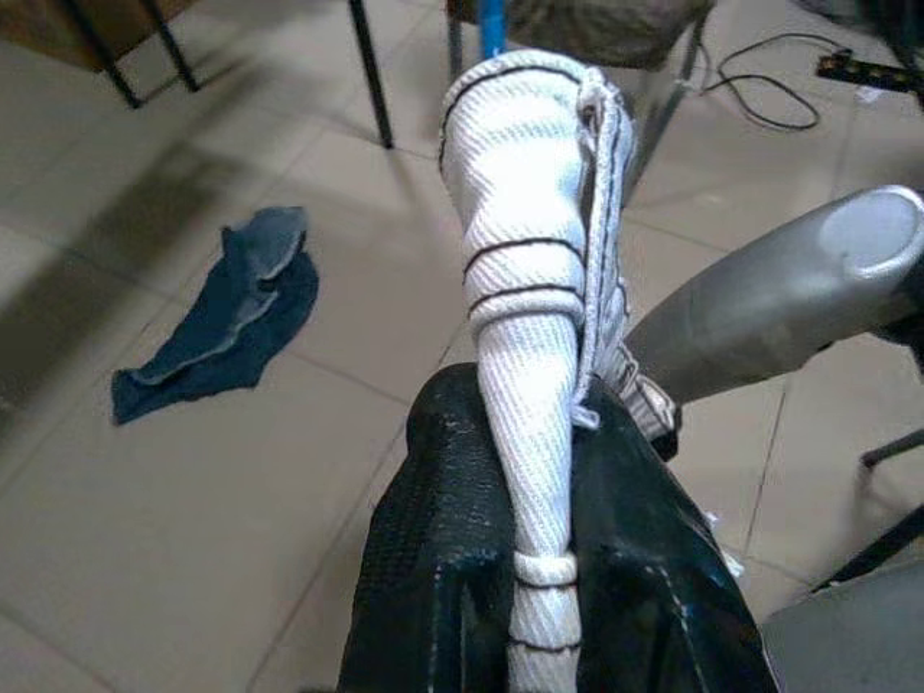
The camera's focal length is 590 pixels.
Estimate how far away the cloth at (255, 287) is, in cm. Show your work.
True size ≈ 42.6 cm
Edges: (167, 405), (307, 219)
Size in the image = √((307 − 167)² + (405 − 219)²) = 233 px
Depth = focal length × true size / size in the image = 590 × 42.6 / 233 = 107.9 cm
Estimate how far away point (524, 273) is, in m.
0.068
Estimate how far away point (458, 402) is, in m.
0.071
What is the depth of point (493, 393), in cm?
6.8
